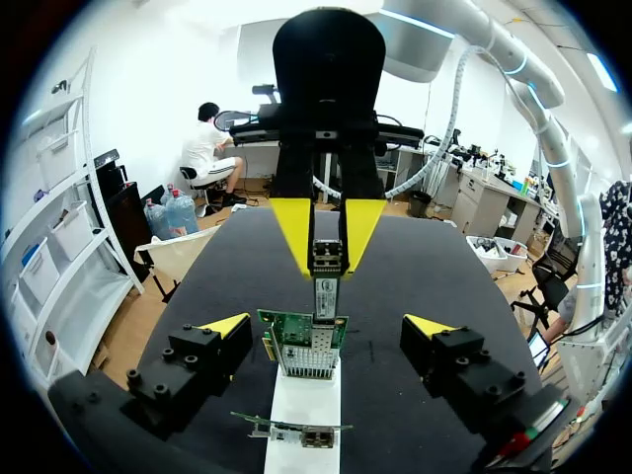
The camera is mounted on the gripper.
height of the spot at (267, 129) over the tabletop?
26.1 centimeters

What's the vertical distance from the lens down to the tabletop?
27.4 centimeters

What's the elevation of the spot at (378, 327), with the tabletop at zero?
0.0 centimeters

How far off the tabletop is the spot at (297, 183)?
23.2 centimeters

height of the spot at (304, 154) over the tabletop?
24.6 centimeters

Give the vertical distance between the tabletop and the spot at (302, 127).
26.3 centimeters

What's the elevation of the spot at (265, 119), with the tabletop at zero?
26.8 centimeters

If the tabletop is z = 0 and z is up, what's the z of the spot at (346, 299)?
0.0 centimeters

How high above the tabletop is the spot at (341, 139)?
25.5 centimeters

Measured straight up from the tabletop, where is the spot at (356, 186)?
23.3 centimeters

